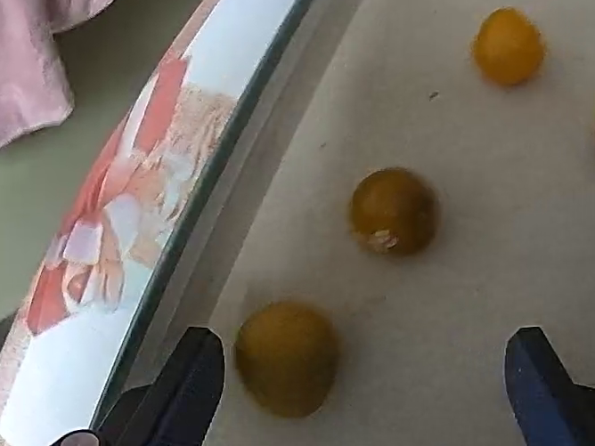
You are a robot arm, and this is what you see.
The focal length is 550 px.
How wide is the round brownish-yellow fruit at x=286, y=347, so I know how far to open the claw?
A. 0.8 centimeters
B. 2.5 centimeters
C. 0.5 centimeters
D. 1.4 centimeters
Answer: B
